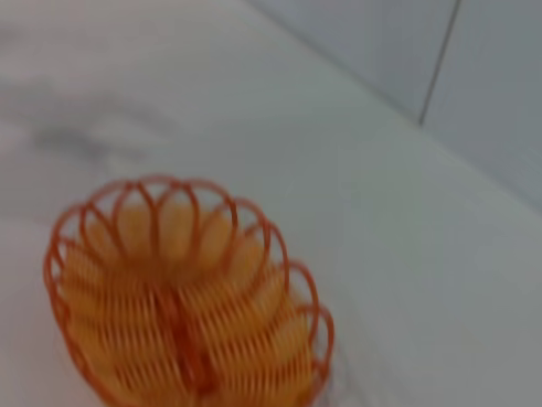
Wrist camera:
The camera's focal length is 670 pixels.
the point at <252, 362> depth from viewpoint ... 0.329 m
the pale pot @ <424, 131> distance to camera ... not in this picture
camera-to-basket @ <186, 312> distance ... 0.353 m
